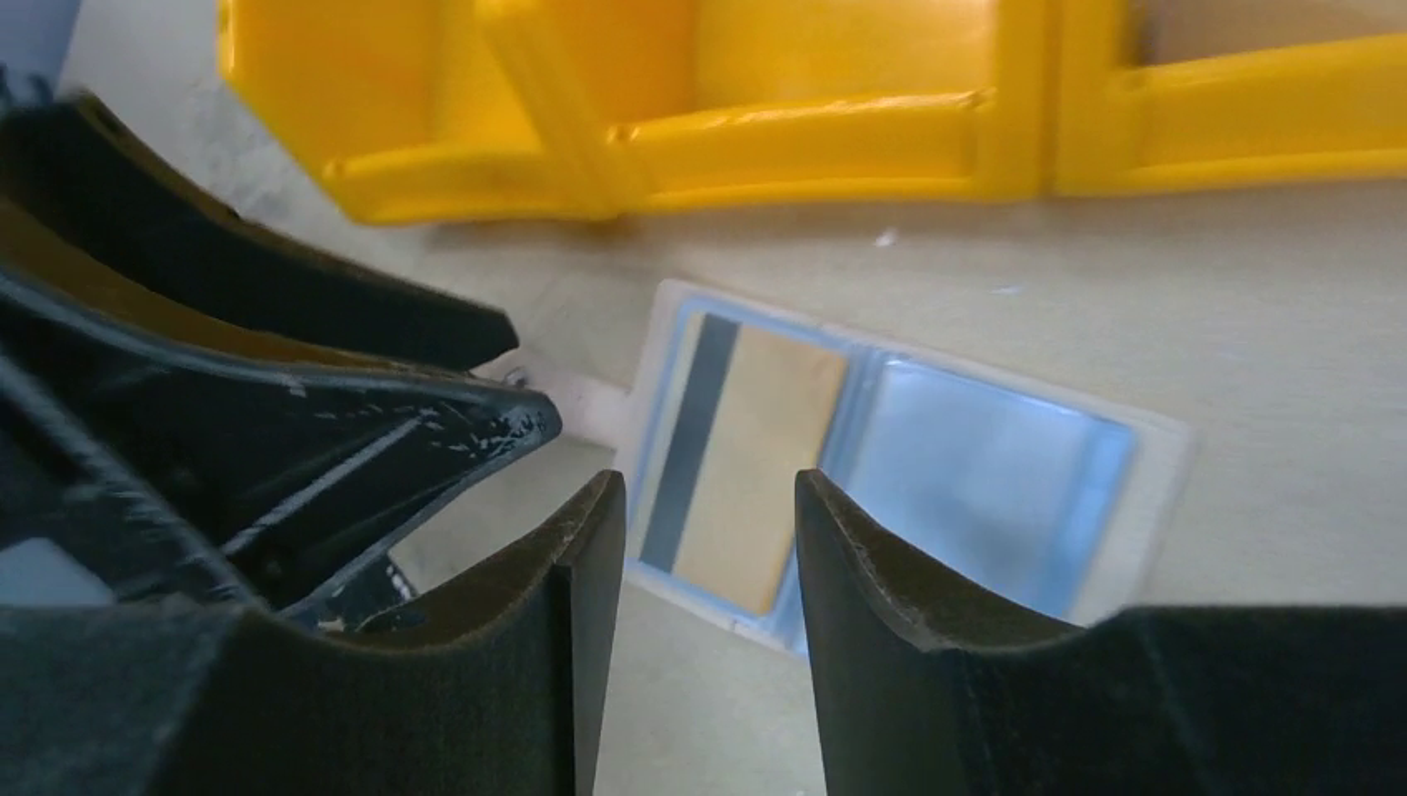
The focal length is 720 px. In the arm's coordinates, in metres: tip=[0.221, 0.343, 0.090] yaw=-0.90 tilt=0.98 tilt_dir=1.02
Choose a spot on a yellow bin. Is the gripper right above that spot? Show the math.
Yellow bin: at (462, 108)
Where the gripper would land: (832, 460)
Error right in the image ≈ -0.148 m
Error up in the image ≈ 0.134 m
Image right, in the arm's axes = (cos(yaw), sin(yaw)) = (cos(-0.90), sin(-0.90)) = (0.622, -0.783)
Image up, in the arm's axes = (-sin(yaw), cos(yaw)) = (0.783, 0.622)
Move = error right × image right + error up × image up = -0.148 × (0.622, -0.783) + 0.134 × (0.783, 0.622) = (0.013, 0.199) m
Target = tip + move = (0.221, 0.343) + (0.013, 0.199) = (0.234, 0.542) m
Length of the move = √(0.013² + 0.199²) = 0.199 m
Lined up (within 0.02 m)? 0.199 ≥ 0.02, so no
